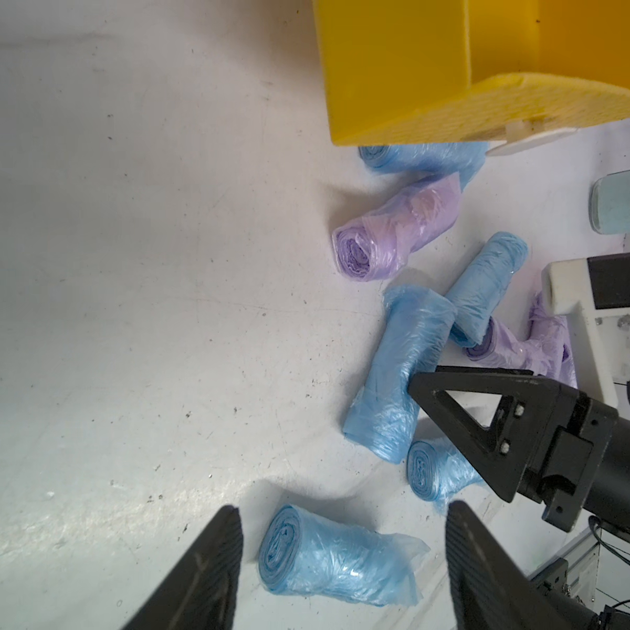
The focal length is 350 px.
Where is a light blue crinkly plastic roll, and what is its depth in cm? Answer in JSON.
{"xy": [478, 290], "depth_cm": 28.7}
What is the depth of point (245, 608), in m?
0.201
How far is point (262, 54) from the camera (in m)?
0.186
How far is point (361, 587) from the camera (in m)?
0.210
